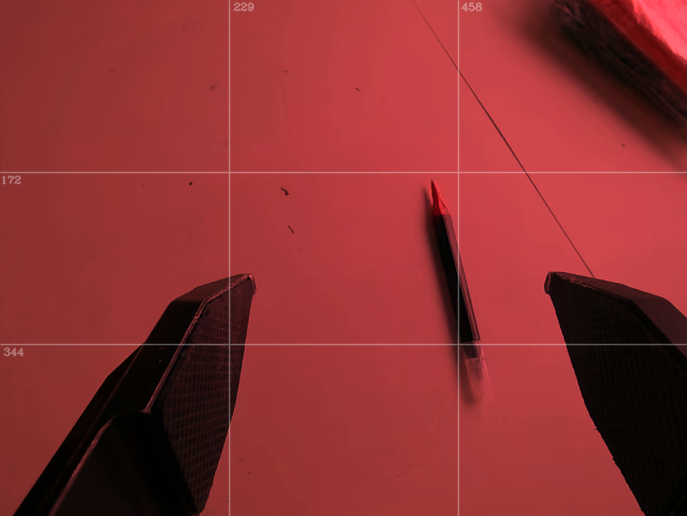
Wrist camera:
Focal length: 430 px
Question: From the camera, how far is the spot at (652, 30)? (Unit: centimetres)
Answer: 33.7 centimeters

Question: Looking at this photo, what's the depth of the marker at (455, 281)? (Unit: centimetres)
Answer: 24.8 centimeters

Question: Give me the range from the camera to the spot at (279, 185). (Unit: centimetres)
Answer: 25.1 centimeters

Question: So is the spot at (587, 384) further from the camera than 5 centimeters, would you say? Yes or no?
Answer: yes

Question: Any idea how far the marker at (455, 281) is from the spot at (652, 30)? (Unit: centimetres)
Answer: 28.5 centimeters

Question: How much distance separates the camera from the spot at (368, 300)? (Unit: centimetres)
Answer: 24.3 centimeters

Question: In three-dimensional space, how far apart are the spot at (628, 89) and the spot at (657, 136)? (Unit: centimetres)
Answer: 5.0 centimeters

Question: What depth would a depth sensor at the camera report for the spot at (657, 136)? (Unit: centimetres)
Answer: 38.6 centimeters

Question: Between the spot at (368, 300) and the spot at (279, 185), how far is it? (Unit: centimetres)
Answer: 8.5 centimeters

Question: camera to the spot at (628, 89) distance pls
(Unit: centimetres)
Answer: 38.7 centimeters

